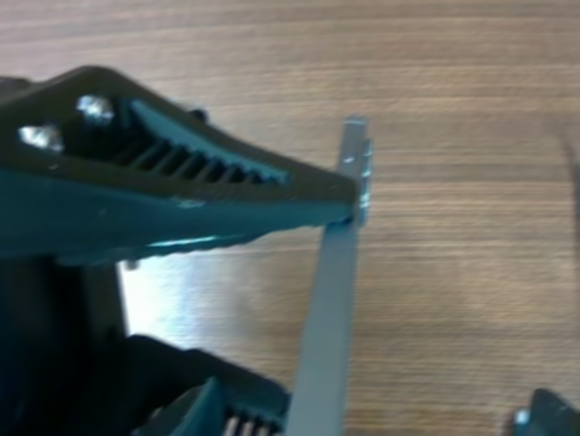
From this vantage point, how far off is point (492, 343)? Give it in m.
0.313m
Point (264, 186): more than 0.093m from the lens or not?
Yes
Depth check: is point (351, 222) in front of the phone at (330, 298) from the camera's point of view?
No
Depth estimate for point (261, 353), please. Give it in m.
0.341m
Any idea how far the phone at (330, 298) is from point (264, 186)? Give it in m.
0.035m
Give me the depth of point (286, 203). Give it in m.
0.120m
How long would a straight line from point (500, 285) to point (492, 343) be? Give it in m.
0.036m
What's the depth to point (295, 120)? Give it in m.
0.396m
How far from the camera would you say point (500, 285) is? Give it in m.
0.323m
